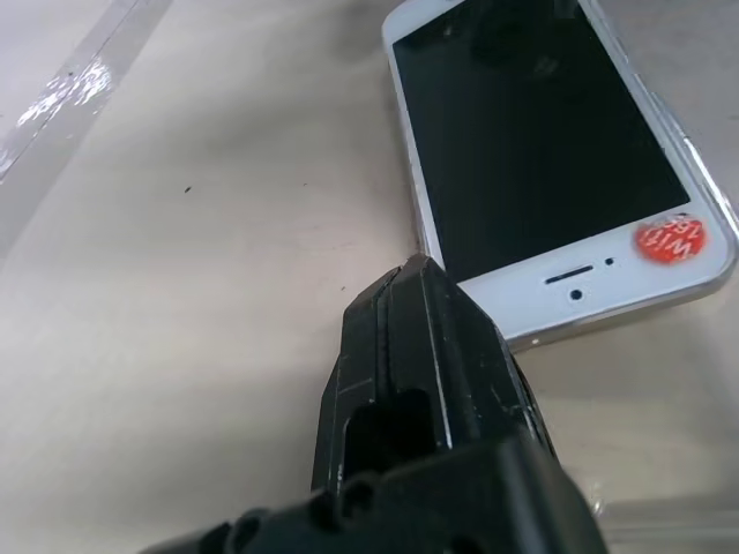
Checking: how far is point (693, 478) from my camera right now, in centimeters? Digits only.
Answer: 8.3
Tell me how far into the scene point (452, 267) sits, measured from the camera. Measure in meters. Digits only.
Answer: 0.108
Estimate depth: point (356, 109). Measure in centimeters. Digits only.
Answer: 15.1
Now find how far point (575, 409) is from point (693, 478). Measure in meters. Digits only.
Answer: 0.023
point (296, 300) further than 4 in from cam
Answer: Yes.
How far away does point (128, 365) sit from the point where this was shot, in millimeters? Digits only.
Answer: 126
